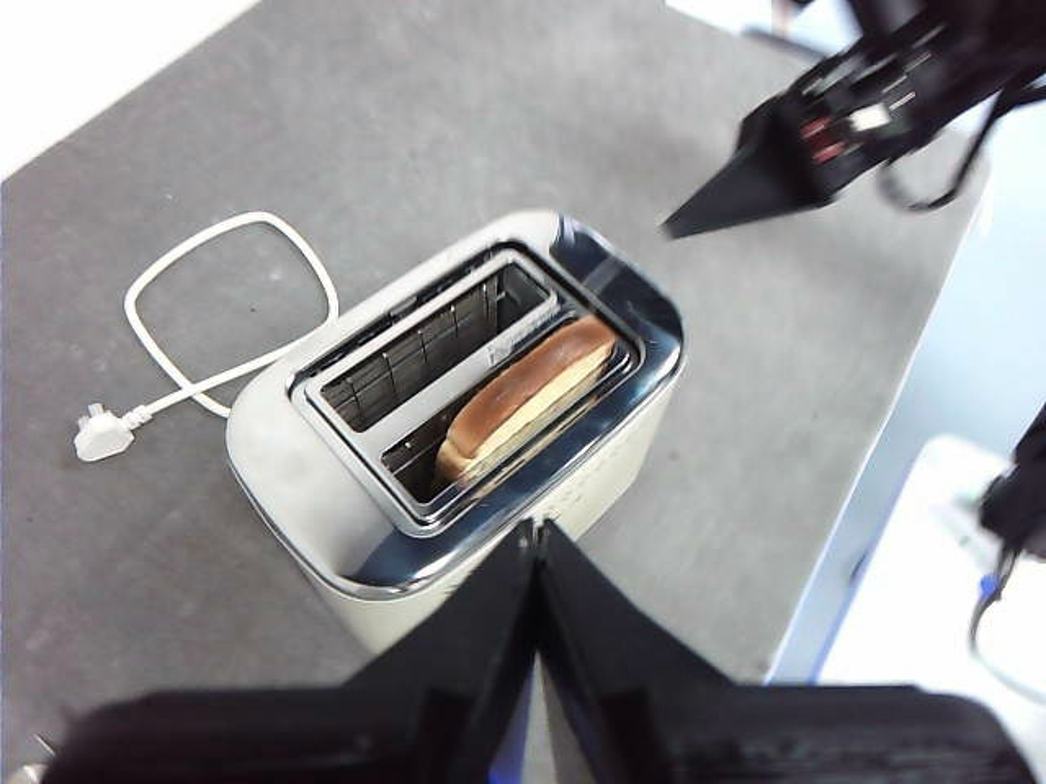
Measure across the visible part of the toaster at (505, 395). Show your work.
Physical span ≈ 25.0 cm
Edges: (280, 540), (664, 295)
Span in pixels = √((664 − 280)² + (540 − 295)²) = 456 px
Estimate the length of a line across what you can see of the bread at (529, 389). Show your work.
Physical span ≈ 11.0 cm
Edges: (436, 461), (609, 328)
Span in pixels = √((609 − 436)² + (461 − 328)²) = 218 px
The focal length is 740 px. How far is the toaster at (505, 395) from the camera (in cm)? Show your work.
Distance = focal length × physical span / span in pixels = 740 × 25.0 / 456 = 40.6 cm
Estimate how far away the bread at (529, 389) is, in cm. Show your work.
Distance = focal length × physical span / span in pixels = 740 × 11.0 / 218 = 37.3 cm
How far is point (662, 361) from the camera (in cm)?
41.4
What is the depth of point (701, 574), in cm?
54.2
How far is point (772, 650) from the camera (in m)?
0.52
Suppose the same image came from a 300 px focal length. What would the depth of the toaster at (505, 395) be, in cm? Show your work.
Distance = focal length × physical span / span in pixels = 300 × 25.0 / 456 = 16.4 cm
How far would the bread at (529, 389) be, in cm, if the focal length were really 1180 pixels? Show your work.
Distance = focal length × physical span / span in pixels = 1180 × 11.0 / 218 = 59.5 cm
